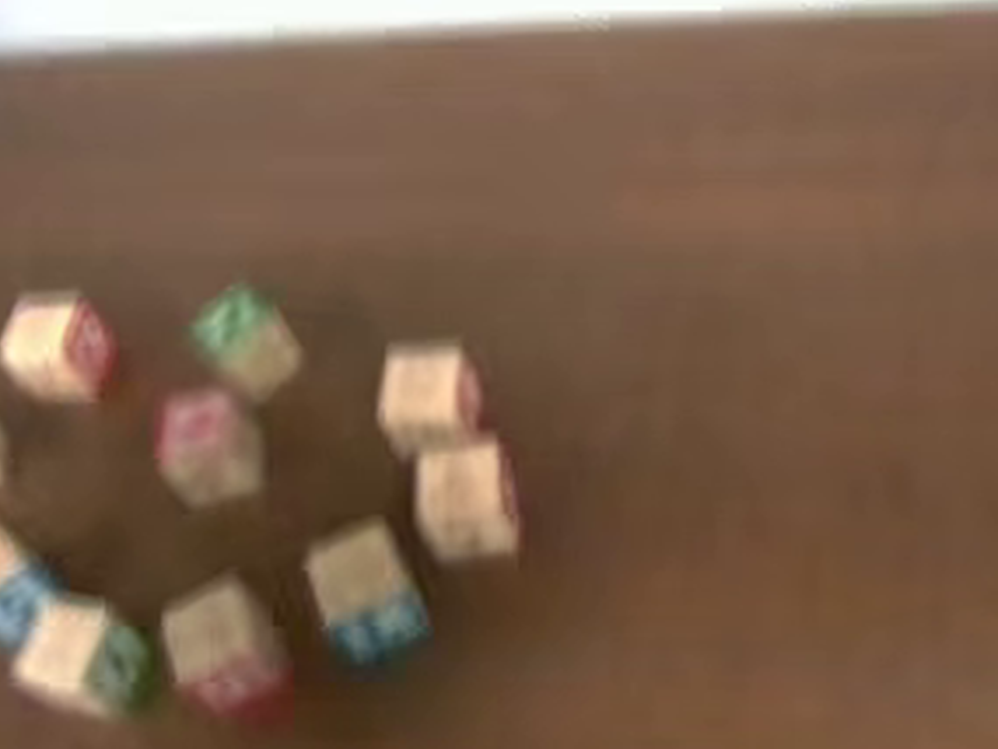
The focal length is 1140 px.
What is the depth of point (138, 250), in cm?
55.5
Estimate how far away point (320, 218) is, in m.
0.54
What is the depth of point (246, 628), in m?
0.40
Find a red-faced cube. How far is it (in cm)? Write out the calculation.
Location: (225, 645)
Opposite edges: (193, 593), (256, 718)
Size in the image = sqrt((256 - 193)^2 + (718 - 593)^2) = 140 px
Real size ≈ 5.1 cm
Depth = focal length * real size / size in the image = 1140 * 5.1 / 140 = 41.5 cm
